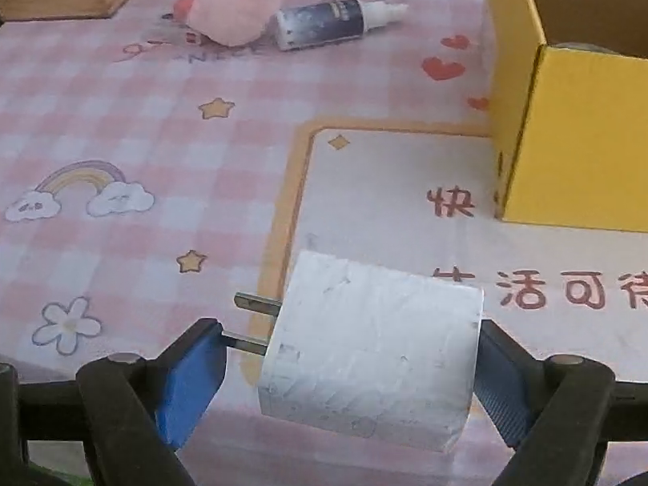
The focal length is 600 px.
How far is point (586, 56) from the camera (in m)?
0.258
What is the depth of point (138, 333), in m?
0.286
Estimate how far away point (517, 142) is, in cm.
30.3
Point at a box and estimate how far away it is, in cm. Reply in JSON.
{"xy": [632, 138], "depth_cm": 28.6}
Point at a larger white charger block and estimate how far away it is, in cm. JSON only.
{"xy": [373, 351], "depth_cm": 12.8}
